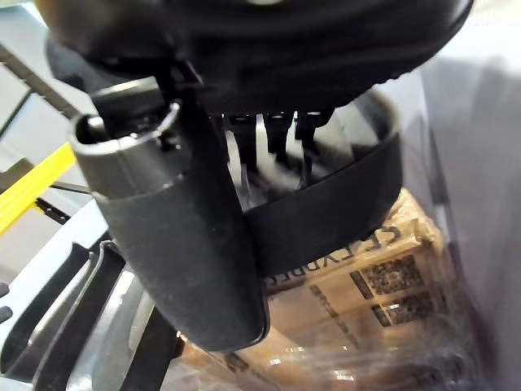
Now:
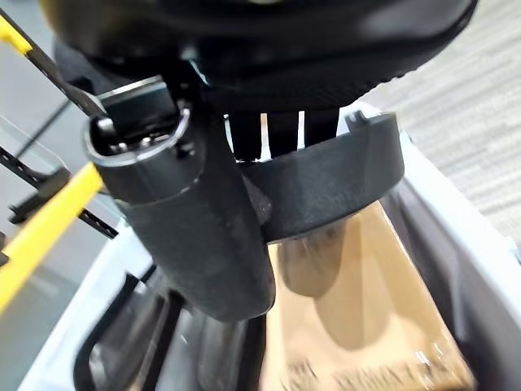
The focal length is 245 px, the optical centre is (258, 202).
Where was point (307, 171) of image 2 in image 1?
moved
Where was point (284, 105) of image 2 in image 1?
on the gripper
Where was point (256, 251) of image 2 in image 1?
on the gripper
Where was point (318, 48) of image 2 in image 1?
on the gripper
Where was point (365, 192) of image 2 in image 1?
moved
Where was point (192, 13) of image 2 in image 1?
on the gripper
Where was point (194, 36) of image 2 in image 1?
on the gripper
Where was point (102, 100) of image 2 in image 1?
on the gripper
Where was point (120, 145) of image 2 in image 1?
moved
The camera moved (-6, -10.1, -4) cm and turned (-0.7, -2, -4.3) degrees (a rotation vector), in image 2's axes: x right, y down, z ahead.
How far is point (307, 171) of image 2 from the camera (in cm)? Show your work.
Same point in image 1: it moved, so can't triangulate
Estimated depth ≈ 8.2 cm
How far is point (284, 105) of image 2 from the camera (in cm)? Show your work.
Same point in image 1: it moves with the camera, so can't triangulate
Estimated depth ≈ 7.0 cm
